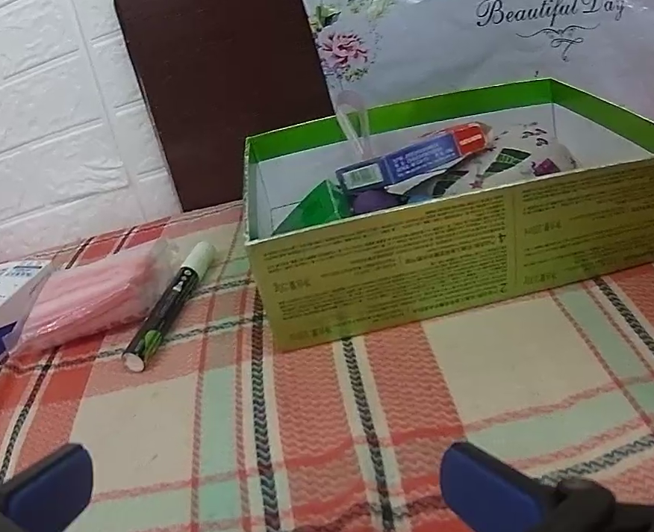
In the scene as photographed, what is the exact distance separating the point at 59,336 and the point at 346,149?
264 millimetres

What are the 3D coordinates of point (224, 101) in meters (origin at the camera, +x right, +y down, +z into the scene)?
(-0.092, -0.153, 0.493)

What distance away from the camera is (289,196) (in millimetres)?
461

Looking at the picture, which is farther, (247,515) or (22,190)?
(22,190)

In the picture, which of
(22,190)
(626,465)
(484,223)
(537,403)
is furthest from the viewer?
(22,190)

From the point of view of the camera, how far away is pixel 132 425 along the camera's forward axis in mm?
264

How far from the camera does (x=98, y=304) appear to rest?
332 mm

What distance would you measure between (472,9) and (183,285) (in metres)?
0.355

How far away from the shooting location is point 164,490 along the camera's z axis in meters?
0.221

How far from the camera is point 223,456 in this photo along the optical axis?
0.767 ft

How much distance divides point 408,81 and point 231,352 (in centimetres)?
31.5

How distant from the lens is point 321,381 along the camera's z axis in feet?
0.874

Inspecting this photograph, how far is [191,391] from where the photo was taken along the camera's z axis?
0.919ft

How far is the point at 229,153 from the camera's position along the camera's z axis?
1.689 feet

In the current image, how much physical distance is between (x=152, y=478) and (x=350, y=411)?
9.5cm

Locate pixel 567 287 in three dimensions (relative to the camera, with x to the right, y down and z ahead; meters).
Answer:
(0.137, 0.010, 0.296)

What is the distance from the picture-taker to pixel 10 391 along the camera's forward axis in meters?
0.310

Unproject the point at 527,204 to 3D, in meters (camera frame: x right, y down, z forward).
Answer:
(0.101, -0.032, 0.268)

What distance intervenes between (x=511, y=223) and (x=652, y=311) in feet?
0.303

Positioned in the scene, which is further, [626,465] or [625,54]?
[625,54]

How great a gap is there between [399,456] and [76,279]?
10.11 inches

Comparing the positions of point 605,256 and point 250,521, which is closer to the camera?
point 250,521

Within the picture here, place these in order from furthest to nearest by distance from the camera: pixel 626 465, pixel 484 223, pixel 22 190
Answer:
pixel 22 190
pixel 484 223
pixel 626 465
